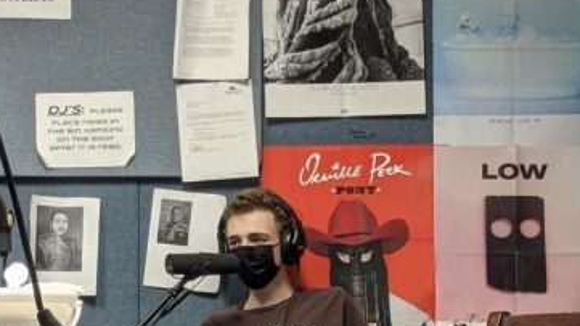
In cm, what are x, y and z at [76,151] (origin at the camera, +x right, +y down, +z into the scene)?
(-51, -3, 226)

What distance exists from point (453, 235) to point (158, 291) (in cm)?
71

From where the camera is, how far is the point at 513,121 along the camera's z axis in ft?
7.74

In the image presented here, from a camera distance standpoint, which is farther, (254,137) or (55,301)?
(254,137)

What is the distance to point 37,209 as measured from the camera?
223cm

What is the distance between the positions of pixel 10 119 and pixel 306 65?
0.72 m

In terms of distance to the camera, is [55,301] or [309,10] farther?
[309,10]

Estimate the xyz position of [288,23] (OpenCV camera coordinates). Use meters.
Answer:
(-0.01, -0.33, 2.36)

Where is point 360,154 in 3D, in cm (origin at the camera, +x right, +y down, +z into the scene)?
(17, -2, 233)

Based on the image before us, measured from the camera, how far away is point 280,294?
212 cm

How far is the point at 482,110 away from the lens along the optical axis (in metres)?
2.36

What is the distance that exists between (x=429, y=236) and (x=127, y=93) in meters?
0.80

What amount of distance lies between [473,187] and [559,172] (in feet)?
0.68

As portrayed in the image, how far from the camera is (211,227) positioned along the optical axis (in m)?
2.26

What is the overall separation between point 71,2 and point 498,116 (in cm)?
106

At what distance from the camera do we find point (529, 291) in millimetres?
2293

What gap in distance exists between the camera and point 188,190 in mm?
2286

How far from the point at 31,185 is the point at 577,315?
1.28m

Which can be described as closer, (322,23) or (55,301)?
(55,301)

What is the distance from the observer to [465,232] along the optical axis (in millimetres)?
2306

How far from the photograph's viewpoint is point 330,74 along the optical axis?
2346 millimetres
